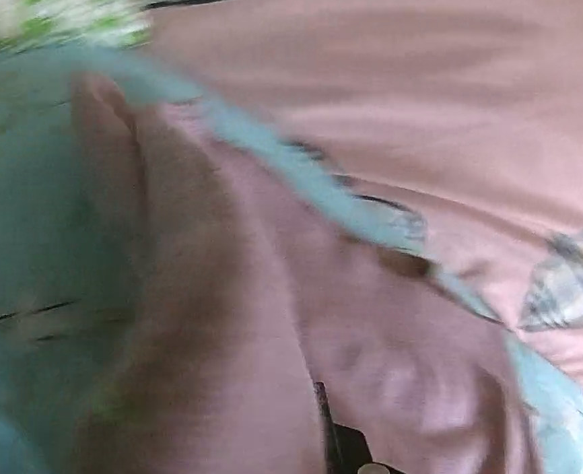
The distance between the camera and the spot at pixel (44, 437) comes out to 147 mm.
In this image, the depth of the spot at pixel (565, 137) is roughly 379 mm.
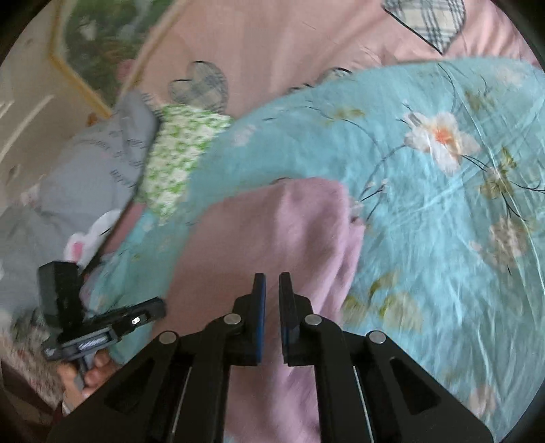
The distance between the camera and the spot at pixel (408, 83) comes out to 247 mm.
In this image, the depth of the spot at pixel (431, 155) is roughly 198 mm.
